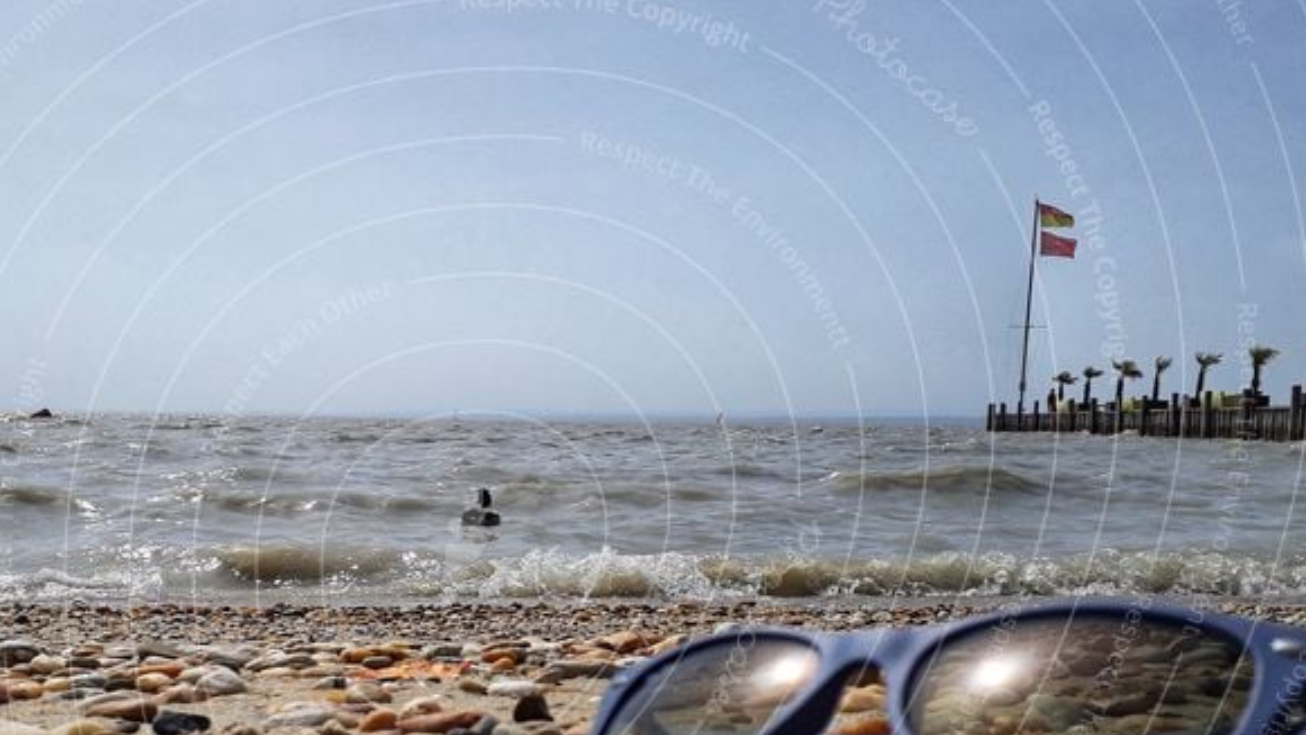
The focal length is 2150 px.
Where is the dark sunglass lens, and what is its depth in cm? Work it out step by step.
Position in the image: (1080, 700)
Opposite edges: (909, 709), (1255, 682)
Size in pixels = √((1255 − 909)² + (709 − 682)²) = 347 px
True size ≈ 4.6 cm
Depth = focal length × true size / size in pixels = 2150 × 4.6 / 347 = 28.5 cm
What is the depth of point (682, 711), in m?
0.30
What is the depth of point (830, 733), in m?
0.29
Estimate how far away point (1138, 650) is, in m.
0.29
